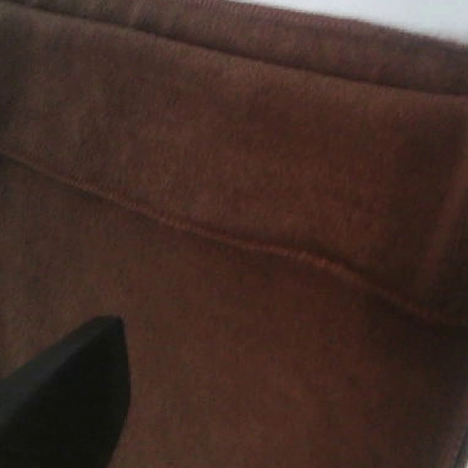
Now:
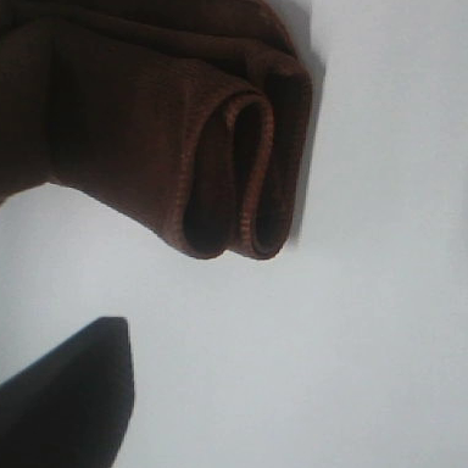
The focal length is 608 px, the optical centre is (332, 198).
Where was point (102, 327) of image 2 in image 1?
on the gripper
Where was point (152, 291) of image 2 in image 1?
out of view
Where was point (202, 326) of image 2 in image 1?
out of view
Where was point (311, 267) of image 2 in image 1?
out of view
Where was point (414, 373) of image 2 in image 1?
out of view
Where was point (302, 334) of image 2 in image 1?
out of view
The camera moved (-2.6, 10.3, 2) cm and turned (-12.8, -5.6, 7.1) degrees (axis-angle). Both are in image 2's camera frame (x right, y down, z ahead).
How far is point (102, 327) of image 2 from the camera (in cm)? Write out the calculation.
Match in image 1: it moves with the camera, so can't triangulate
Estimated depth ≈ 10.9 cm
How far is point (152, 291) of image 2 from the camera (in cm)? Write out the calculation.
Match in image 1: out of view, so can't triangulate
Estimated depth ≈ 28.7 cm
